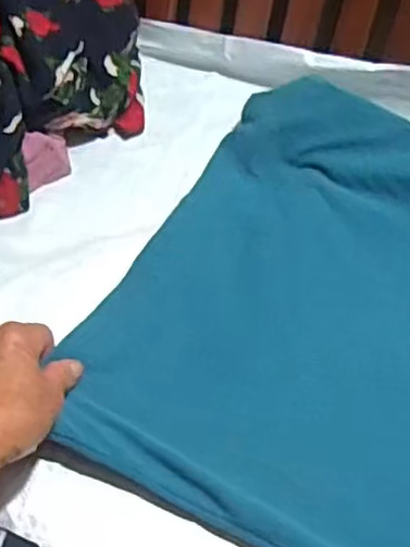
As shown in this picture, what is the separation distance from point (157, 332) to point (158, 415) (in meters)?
0.070

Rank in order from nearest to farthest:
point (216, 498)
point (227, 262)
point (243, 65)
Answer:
point (216, 498) → point (227, 262) → point (243, 65)

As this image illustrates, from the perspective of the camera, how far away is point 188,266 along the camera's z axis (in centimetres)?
59.0

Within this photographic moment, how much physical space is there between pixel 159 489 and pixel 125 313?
137 millimetres

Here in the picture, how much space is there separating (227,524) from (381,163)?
33.3cm

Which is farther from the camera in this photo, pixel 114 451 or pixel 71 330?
pixel 71 330

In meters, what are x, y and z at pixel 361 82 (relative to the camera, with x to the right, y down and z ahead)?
(0.136, -0.166, 0.691)

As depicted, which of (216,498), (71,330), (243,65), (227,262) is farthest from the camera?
(243,65)

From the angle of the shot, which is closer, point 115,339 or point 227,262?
point 115,339

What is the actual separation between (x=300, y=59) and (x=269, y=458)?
37.8 centimetres

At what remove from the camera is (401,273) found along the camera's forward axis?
608 mm

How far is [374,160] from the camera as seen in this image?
0.646 metres

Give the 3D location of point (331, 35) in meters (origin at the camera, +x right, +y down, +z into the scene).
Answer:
(0.109, -0.206, 0.691)

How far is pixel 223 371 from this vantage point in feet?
1.753

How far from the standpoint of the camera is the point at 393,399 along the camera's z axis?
54.2 cm

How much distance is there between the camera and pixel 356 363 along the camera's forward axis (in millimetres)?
561

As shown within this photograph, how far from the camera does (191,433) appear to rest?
496 millimetres

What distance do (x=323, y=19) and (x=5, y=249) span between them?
341 millimetres

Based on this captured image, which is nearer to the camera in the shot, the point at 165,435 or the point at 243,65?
the point at 165,435

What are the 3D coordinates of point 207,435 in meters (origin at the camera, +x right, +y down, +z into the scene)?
(0.002, 0.109, 0.498)

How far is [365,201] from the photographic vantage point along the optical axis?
2.081ft

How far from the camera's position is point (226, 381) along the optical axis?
20.85 inches

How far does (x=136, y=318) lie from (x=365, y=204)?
21.8cm
